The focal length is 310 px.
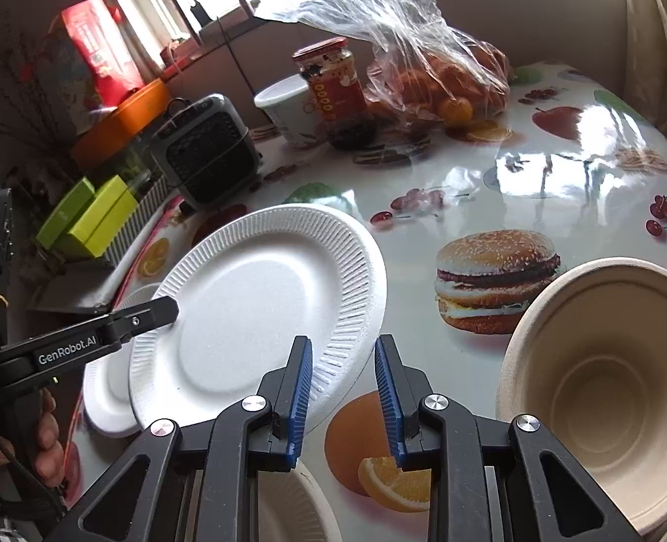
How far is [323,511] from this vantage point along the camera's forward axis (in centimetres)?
11.8

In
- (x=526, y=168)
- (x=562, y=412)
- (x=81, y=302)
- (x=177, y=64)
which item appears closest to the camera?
(x=562, y=412)

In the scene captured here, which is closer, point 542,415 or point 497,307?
point 542,415

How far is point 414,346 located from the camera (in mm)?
175

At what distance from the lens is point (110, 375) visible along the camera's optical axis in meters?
0.251

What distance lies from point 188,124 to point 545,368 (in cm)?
39.1

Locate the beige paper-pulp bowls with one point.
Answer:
(614,390)

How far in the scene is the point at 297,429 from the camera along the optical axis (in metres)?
0.076

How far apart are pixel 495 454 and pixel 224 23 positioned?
0.737m

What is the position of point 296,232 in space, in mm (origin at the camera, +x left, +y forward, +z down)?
(23, 187, -24)

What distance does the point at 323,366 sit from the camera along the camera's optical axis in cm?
12.6

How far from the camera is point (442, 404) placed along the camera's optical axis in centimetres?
7.4

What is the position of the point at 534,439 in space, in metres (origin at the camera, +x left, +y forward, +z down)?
(-0.049, 0.055, 0.042)

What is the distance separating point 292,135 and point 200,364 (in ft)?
1.097

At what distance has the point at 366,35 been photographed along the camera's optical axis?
295 millimetres

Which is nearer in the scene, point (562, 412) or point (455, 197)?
point (562, 412)

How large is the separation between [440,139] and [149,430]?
0.347 meters

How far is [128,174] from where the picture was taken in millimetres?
546
